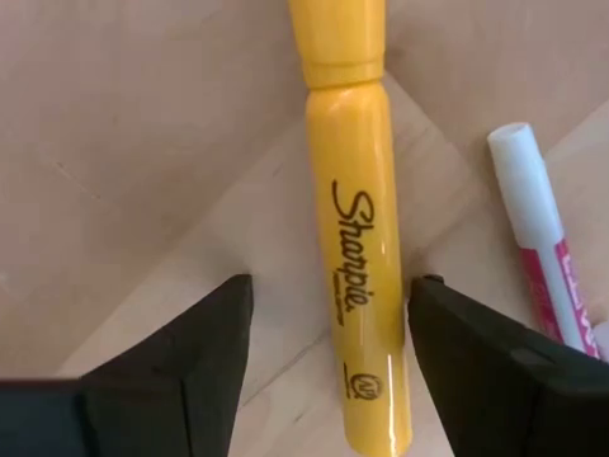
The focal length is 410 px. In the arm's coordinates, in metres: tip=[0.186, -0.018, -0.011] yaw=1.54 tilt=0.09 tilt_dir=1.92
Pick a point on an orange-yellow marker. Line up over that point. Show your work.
Orange-yellow marker: at (359, 241)
Spot straight below the gripper: (321, 296)
Offset right in the image ≈ 0.003 m
Offset up in the image ≈ 0.022 m
Image right, in the arm's axes = (cos(yaw), sin(yaw)) = (cos(1.54), sin(1.54)) = (0.031, 1.000)
Image up, in the arm's axes = (-sin(yaw), cos(yaw)) = (-1.000, 0.031)
Move = offset right * image right + offset up * image up = 0.003 * (0.031, 1.000) + 0.022 * (-1.000, 0.031) = (-0.022, 0.004) m
Goal = tip + move = (0.186, -0.018) + (-0.022, 0.004) = (0.164, -0.014) m
Distance to move = sqrt((-0.022)^2 + 0.004^2) = 0.022 m
Already lined up (within 0.02 m)? 0.022 >= 0.02, so no
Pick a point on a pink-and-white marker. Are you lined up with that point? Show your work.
Pink-and-white marker: at (543, 241)
Spot straight below the gripper: (321, 296)
Offset right in the image ≈ 0.048 m
Offset up in the image ≈ 0.020 m
Image right, in the arm's axes = (cos(yaw), sin(yaw)) = (cos(1.54), sin(1.54)) = (0.031, 1.000)
Image up, in the arm's axes = (-sin(yaw), cos(yaw)) = (-1.000, 0.031)
Move = offset right * image right + offset up * image up = 0.048 * (0.031, 1.000) + 0.020 * (-1.000, 0.031) = (-0.019, 0.049) m
Goal = tip + move = (0.186, -0.018) + (-0.019, 0.049) = (0.167, 0.031) m
Distance to move = sqrt((-0.019)^2 + 0.049^2) = 0.053 m
Lined up (within 0.02 m)? 0.053 >= 0.02, so no
